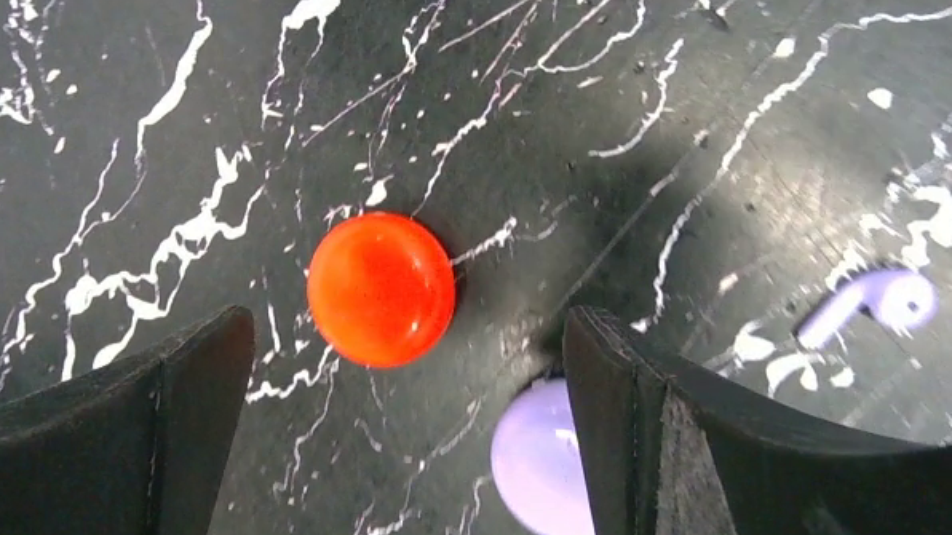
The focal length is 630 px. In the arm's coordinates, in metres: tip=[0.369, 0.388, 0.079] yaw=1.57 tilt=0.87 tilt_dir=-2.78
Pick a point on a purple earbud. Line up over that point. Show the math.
Purple earbud: at (900, 299)
Spot straight below the gripper: (482, 283)
Error right in the picture ≈ 0.112 m
Error up in the picture ≈ 0.003 m
Picture right, in the arm's axes = (cos(yaw), sin(yaw)) = (cos(1.57), sin(1.57)) = (0.001, 1.000)
Picture up, in the arm's axes = (-sin(yaw), cos(yaw)) = (-1.000, 0.001)
Move = error right × picture right + error up × picture up = 0.112 × (0.001, 1.000) + 0.003 × (-1.000, 0.001) = (-0.003, 0.112) m
New position = tip + move = (0.369, 0.388) + (-0.003, 0.112) = (0.366, 0.500) m
Distance to move = √((-0.003)² + 0.112²) = 0.112 m
Lined up before the move (within 0.02 m)? 0.112 ≥ 0.02, so no
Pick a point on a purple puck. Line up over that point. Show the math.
Purple puck: at (534, 447)
Spot straight below the gripper: (482, 283)
Error right in the picture ≈ 0.022 m
Error up in the picture ≈ -0.045 m
Picture right, in the arm's axes = (cos(yaw), sin(yaw)) = (cos(1.57), sin(1.57)) = (0.001, 1.000)
Picture up, in the arm's axes = (-sin(yaw), cos(yaw)) = (-1.000, 0.001)
Move = error right × picture right + error up × picture up = 0.022 × (0.001, 1.000) + (-0.045) × (-1.000, 0.001) = (0.045, 0.022) m
New position = tip + move = (0.369, 0.388) + (0.045, 0.022) = (0.414, 0.410) m
Distance to move = √(0.045² + 0.022²) = 0.050 m
Lined up before the move (within 0.02 m)? 0.050 ≥ 0.02, so no
